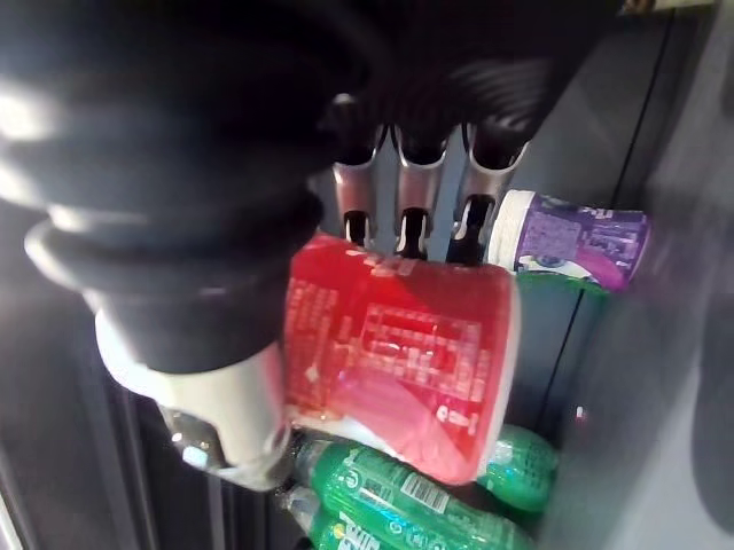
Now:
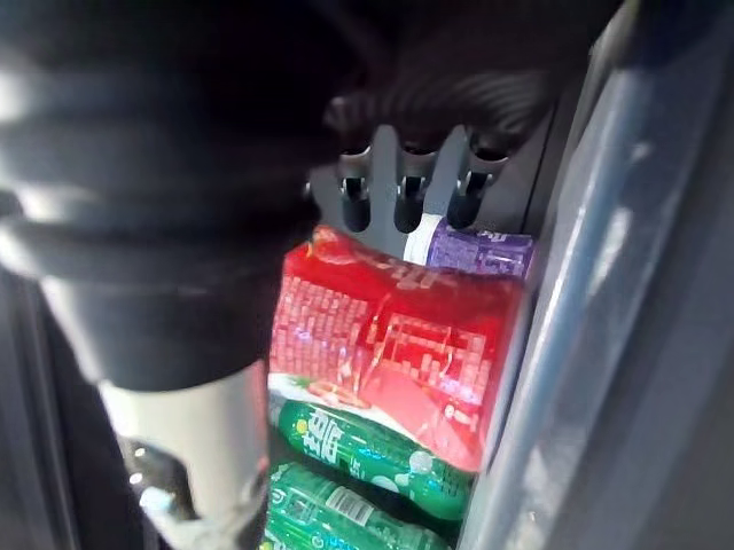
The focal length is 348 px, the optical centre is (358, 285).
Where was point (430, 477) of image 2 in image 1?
[507, 466]
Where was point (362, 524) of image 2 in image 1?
[441, 511]
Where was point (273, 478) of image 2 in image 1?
[345, 462]
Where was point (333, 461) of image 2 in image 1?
hidden
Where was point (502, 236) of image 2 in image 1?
[608, 212]
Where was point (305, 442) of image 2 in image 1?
hidden
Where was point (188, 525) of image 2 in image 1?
moved
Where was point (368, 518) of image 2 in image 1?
[446, 506]
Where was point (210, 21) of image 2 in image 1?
on the gripper
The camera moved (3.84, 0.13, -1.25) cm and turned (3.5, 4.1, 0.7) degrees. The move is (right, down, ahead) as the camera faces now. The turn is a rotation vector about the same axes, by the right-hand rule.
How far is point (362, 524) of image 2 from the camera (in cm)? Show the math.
Same point in image 1: (441, 511)
Lens distortion: small
Corrected for the turn = (441, 511) rotated by (-3.5, -4.1, -0.7) degrees = (421, 538)
Parallax in x = 421 - 362 = 59 px
Pixels from centre = 421 - 358 = 63 px
Depth = (focal length × move right - pixels from centre × move ahead) / parallax = (348 × 3.84 - 63 × (-1.25)) / 59 = (1336.32 - (-78.75)) / 59 = 1415.07 / 59 = 24.0 cm
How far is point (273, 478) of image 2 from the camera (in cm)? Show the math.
Same point in image 1: (345, 462)
Lens distortion: small
Corrected for the turn = (345, 462) rotated by (-3.5, -4.1, -0.7) degrees = (321, 491)
Parallax in x = 321 - 273 = 48 px
Pixels from centre = 321 - 358 = -37 px
Depth = (focal length × move right - pixels from centre × move ahead) / parallax = (348 × 3.84 - (-37) × (-1.25)) / 48 = (1336.32 - 46.25) / 48 = 1290.07 / 48 = 26.9 cm
